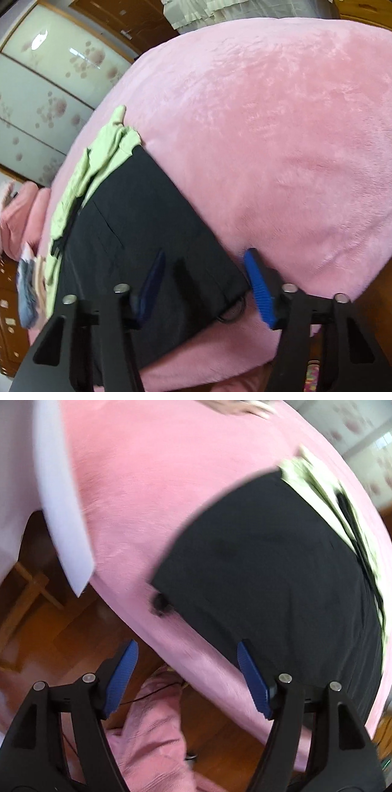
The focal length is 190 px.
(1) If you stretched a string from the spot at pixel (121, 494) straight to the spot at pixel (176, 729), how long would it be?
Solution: ~0.438 meters
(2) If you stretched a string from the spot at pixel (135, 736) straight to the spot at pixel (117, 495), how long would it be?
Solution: ~0.411 meters
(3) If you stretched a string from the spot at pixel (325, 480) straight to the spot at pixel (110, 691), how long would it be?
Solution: ~0.537 meters
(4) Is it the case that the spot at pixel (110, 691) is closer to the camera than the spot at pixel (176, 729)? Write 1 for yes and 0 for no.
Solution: 1
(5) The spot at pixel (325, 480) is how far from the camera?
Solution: ~0.306 meters
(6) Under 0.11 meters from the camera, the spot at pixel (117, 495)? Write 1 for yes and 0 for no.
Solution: 0
